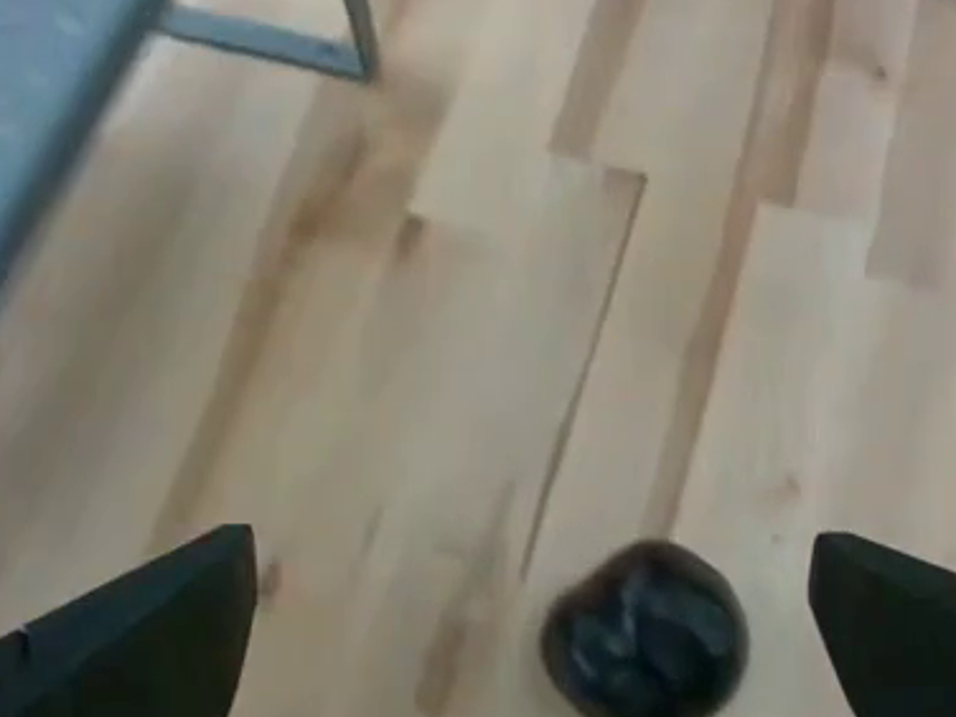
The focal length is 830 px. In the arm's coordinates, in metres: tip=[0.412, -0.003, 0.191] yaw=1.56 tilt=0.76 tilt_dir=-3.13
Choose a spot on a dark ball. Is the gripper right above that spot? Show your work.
Dark ball: pixel (644, 639)
Spot straight below the gripper: (509, 691)
Error right in the image ≈ 0.034 m
Error up in the image ≈ 0.007 m
Image right, in the arm's axes = (cos(yaw), sin(yaw)) = (cos(1.56), sin(1.56)) = (0.011, 1.000)
Image up, in the arm's axes = (-sin(yaw), cos(yaw)) = (-1.000, 0.011)
Move = error right × image right + error up × image up = 0.034 × (0.011, 1.000) + 0.007 × (-1.000, 0.011) = (-0.007, 0.034) m
Target = tip + move = (0.412, -0.003) + (-0.007, 0.034) = (0.405, 0.031) m
Length of the move = √((-0.007)² + 0.034²) = 0.035 m
Lined up (within 0.02 m)? 0.035 ≥ 0.02, so no
